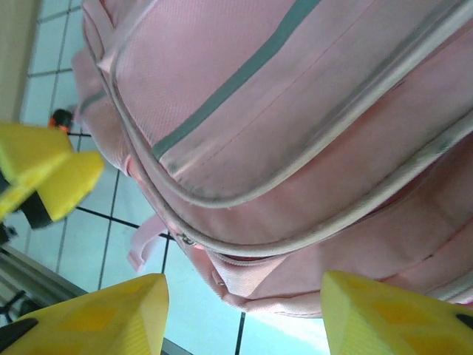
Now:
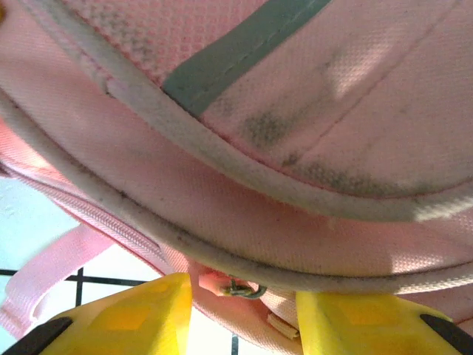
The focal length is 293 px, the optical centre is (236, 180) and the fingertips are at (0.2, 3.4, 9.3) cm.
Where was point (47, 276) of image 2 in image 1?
[147, 234]
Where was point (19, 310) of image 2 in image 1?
[136, 254]
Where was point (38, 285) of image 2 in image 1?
[143, 238]
